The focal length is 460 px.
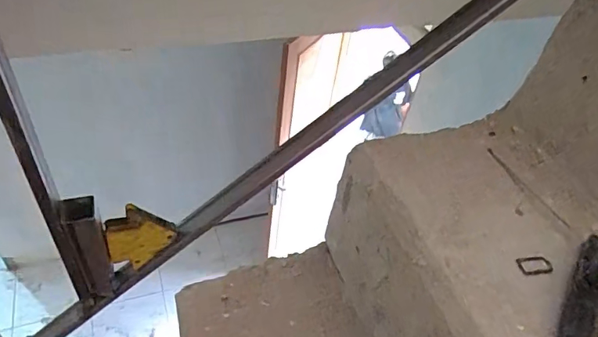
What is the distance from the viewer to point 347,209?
638mm

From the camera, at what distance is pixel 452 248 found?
485 millimetres

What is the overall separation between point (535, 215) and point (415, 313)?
181 millimetres

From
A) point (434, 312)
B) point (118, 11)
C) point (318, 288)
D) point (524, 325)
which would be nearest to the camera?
point (524, 325)

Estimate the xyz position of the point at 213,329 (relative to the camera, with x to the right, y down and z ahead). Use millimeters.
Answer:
(-116, 218, 623)

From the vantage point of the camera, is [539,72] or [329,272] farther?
[329,272]

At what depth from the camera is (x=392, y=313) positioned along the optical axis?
21.94 inches

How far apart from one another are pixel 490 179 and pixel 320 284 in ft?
0.921

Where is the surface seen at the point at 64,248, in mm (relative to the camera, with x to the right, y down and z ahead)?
(-274, 93, 540)

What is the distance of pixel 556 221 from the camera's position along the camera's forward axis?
0.528m

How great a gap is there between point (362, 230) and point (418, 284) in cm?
12.5

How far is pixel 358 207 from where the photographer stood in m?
0.600

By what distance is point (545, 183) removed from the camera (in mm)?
568

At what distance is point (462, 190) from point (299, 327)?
0.291 meters

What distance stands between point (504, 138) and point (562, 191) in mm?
106

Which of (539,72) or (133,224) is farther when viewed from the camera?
(539,72)

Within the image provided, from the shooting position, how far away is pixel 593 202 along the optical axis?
21.58 inches

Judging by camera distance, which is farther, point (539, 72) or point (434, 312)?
point (539, 72)

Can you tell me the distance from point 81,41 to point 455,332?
58.4 centimetres

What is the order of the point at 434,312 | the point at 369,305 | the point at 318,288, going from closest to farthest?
the point at 434,312
the point at 369,305
the point at 318,288

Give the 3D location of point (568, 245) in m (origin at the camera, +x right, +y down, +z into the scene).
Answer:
(0.294, 0.084, 0.502)

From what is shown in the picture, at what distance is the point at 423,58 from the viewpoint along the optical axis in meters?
0.510

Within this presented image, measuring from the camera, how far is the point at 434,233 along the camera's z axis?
1.620 feet
